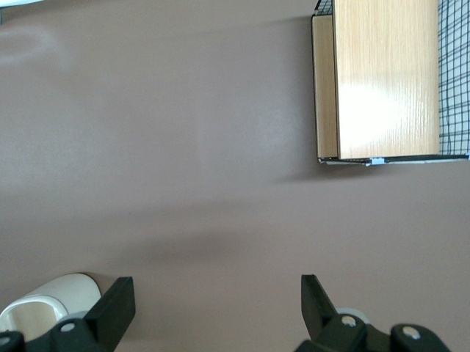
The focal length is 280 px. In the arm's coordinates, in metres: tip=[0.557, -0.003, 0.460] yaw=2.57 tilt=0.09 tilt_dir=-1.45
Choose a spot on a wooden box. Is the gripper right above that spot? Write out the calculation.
Wooden box: at (381, 81)
Going straight down, the gripper lands at: (247, 187)
Error right in the image: about 0.220 m
Error up in the image: about 0.181 m
Image right, in the arm's axes = (cos(yaw), sin(yaw)) = (cos(2.57), sin(2.57)) = (-0.841, 0.541)
Image up, in the arm's axes = (-sin(yaw), cos(yaw)) = (-0.541, -0.841)
Move = error right * image right + error up * image up = 0.220 * (-0.841, 0.541) + 0.181 * (-0.541, -0.841) = (-0.283, -0.033) m
Target = tip + move = (0.557, -0.003) + (-0.283, -0.033) = (0.274, -0.036) m
Distance to move = sqrt((-0.283)^2 + (-0.033)^2) = 0.285 m
Lined up (within 0.02 m)? 0.285 >= 0.02, so no
